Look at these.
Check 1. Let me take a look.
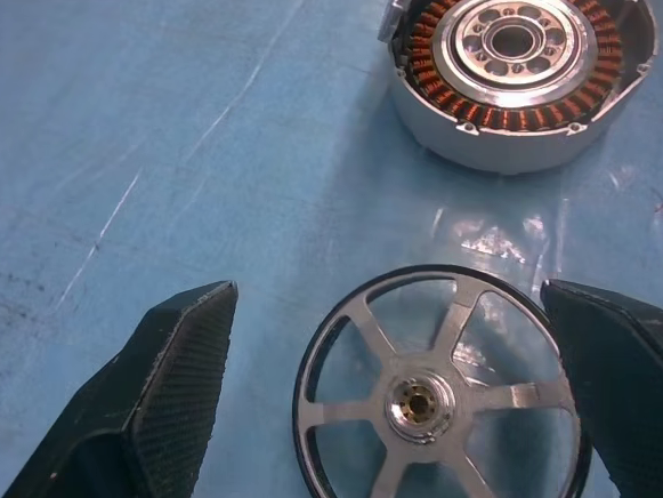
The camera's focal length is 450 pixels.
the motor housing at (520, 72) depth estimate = 16.0 cm.
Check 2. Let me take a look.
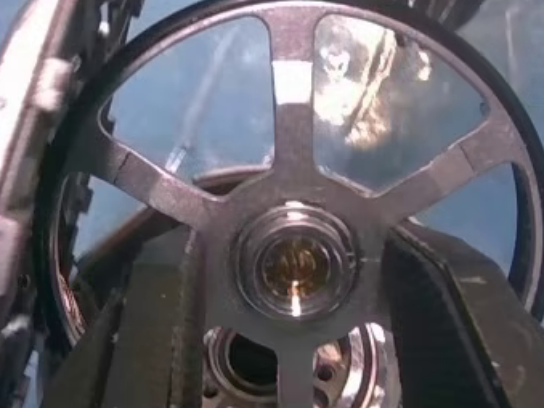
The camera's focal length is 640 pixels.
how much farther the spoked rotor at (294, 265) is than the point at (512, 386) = 3.2 cm.
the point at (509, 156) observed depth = 10.0 cm.
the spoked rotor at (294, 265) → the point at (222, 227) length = 1.2 cm.
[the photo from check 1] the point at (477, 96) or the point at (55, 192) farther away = The point at (55, 192).
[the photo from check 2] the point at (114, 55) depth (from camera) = 9.2 cm.
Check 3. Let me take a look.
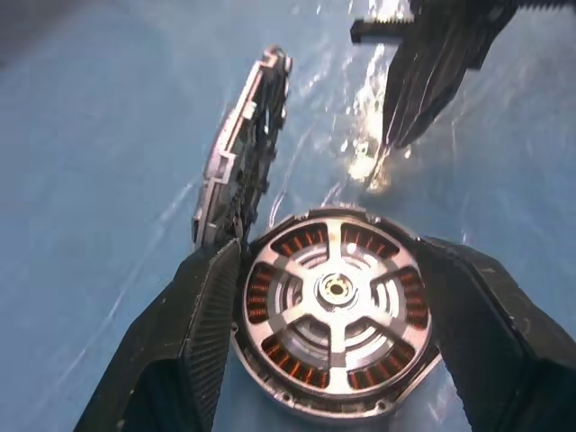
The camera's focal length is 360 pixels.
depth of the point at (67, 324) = 18.6 cm.
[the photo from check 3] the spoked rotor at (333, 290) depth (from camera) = 15.5 cm.
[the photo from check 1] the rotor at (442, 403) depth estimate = 13.0 cm.
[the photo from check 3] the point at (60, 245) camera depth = 21.8 cm.
